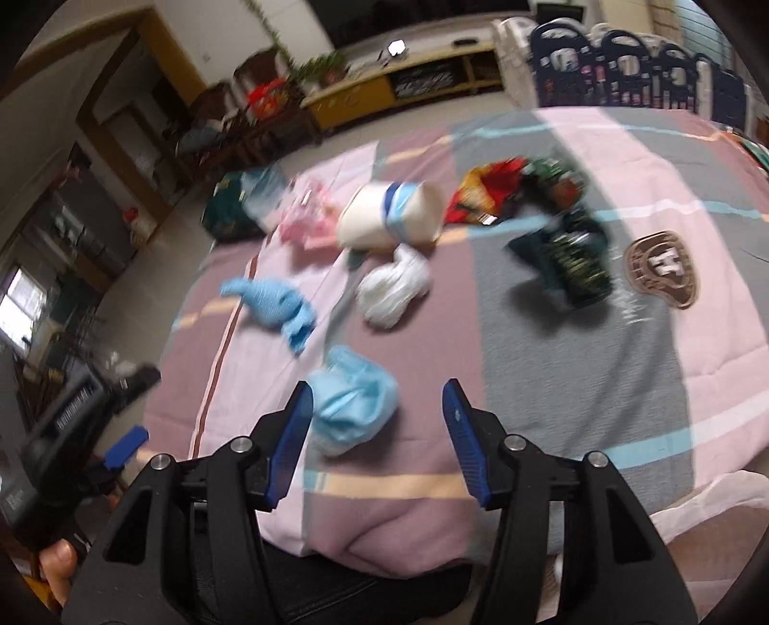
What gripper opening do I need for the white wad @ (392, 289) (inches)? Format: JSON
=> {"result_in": 1.4}
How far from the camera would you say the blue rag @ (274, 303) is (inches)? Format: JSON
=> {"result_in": 10.2}
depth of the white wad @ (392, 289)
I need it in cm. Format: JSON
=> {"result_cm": 21.3}
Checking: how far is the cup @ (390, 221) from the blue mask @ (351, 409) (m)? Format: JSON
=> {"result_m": 0.158}
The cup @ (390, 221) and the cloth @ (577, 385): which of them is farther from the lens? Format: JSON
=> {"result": "cup"}
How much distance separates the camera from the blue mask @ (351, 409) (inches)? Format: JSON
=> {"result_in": 5.8}
